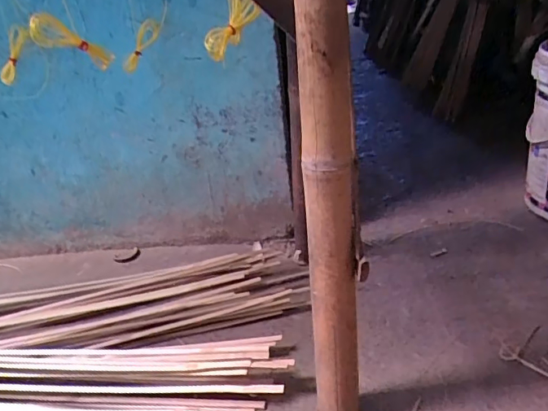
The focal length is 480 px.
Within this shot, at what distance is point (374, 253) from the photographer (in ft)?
3.574

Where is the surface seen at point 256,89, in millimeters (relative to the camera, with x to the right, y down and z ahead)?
(-35, -236, 988)

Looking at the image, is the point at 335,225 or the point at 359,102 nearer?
the point at 335,225

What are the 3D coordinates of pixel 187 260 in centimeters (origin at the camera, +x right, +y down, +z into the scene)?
(-20.5, 13.2, 114.7)

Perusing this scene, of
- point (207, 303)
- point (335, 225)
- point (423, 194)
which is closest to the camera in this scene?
point (335, 225)

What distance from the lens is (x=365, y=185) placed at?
1424 millimetres

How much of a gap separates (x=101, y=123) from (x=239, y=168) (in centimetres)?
30.3

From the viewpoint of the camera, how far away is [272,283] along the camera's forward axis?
1.004 meters

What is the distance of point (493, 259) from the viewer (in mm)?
1026

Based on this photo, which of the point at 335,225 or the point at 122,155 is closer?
the point at 335,225

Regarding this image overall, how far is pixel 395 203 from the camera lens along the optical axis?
1.296m

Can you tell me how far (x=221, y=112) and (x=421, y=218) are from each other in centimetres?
55.8

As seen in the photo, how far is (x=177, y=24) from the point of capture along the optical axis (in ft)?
2.939

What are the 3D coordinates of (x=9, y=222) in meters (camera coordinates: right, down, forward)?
(-0.633, 0.041, 1.163)

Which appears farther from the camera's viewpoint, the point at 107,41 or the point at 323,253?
the point at 107,41

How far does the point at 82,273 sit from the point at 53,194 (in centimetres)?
19.1

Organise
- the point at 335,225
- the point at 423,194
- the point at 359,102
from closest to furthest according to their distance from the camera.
the point at 335,225 < the point at 423,194 < the point at 359,102

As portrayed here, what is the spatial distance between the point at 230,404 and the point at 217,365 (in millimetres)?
67

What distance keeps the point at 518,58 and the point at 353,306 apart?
1519 mm

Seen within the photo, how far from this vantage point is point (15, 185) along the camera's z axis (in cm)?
110.1

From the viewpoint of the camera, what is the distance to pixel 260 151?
1061 mm

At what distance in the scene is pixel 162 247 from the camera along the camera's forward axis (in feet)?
3.763

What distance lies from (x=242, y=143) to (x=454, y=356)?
591mm
